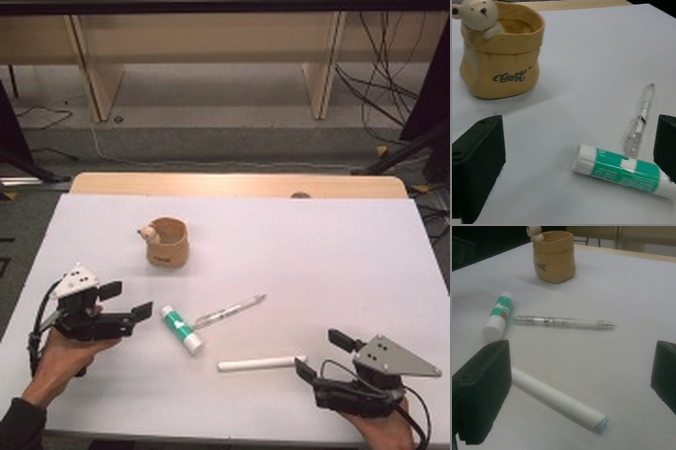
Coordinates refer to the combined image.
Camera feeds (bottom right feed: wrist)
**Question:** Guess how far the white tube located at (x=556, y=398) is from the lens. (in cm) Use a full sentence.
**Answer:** From where the picture was taken, the white tube located at (x=556, y=398) is about 18.4 centimetres away.

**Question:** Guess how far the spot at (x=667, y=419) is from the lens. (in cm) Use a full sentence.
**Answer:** From where the picture was taken, the spot at (x=667, y=419) is about 16.8 centimetres away.

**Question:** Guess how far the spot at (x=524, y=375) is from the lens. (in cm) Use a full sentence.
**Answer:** From where the picture was taken, the spot at (x=524, y=375) is about 20.9 centimetres away.

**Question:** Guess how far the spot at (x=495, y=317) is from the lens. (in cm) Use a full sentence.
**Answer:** From where the picture was taken, the spot at (x=495, y=317) is about 27.3 centimetres away.

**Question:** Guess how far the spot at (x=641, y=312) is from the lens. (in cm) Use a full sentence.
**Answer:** From where the picture was taken, the spot at (x=641, y=312) is about 29.2 centimetres away.

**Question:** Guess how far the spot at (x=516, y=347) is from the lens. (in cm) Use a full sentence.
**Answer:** From where the picture was taken, the spot at (x=516, y=347) is about 25.8 centimetres away.

